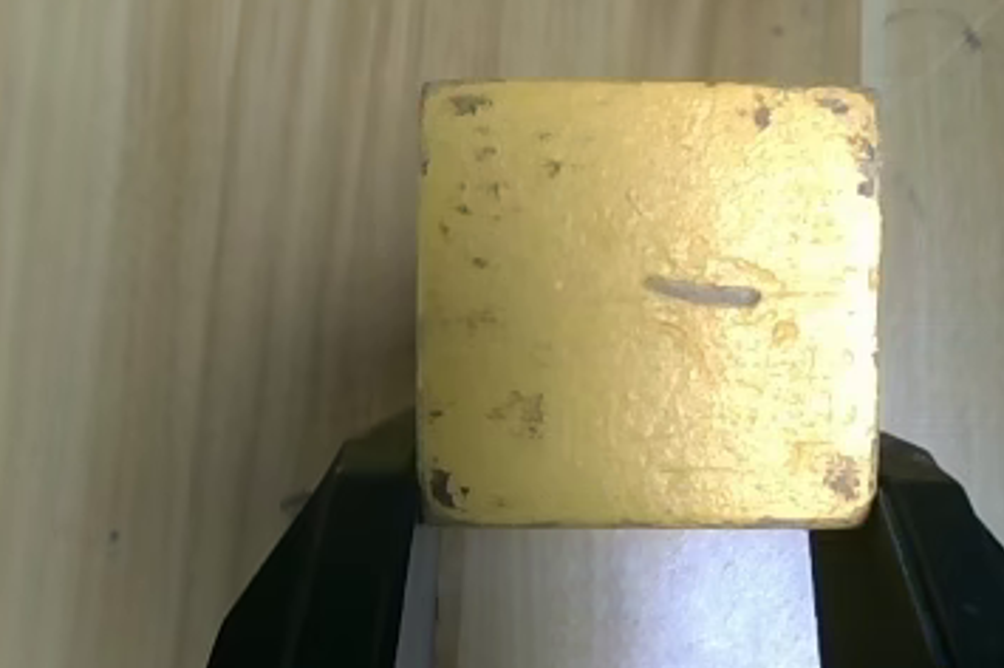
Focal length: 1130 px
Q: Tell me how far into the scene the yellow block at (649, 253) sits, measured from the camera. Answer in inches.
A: The yellow block at (649, 253) sits about 3.9 inches away.
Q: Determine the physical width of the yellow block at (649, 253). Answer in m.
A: 0.041 meters
